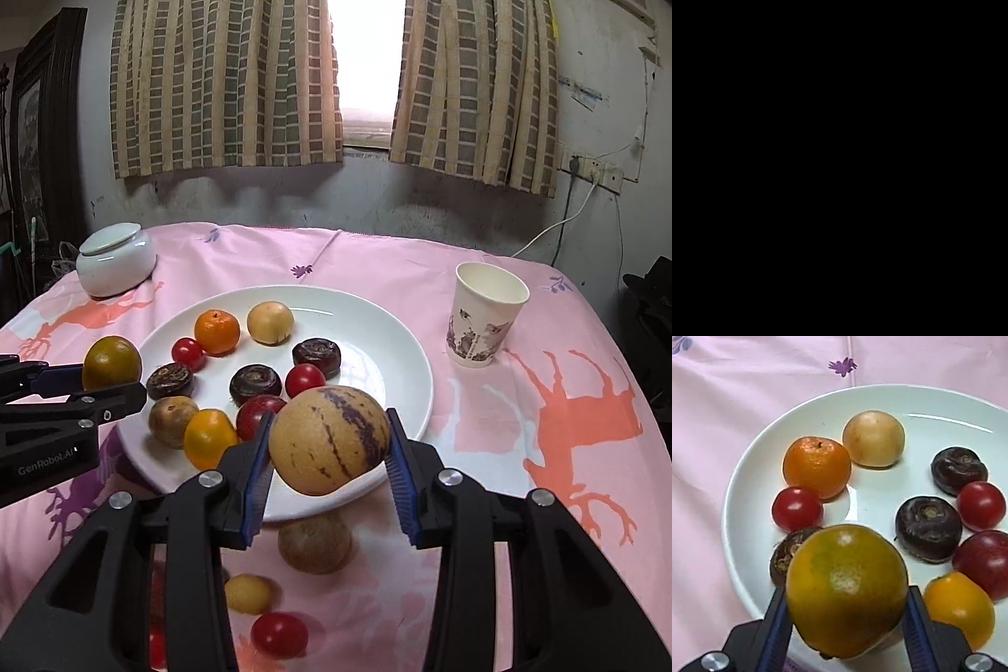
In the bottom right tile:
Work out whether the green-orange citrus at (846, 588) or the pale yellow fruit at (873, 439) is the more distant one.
the pale yellow fruit

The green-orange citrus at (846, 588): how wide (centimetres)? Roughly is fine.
roughly 4 centimetres

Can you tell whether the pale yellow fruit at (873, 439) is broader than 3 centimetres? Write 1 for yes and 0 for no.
1

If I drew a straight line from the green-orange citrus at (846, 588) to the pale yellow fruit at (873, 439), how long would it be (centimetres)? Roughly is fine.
roughly 17 centimetres

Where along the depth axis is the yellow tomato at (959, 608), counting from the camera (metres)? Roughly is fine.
roughly 0.15 metres

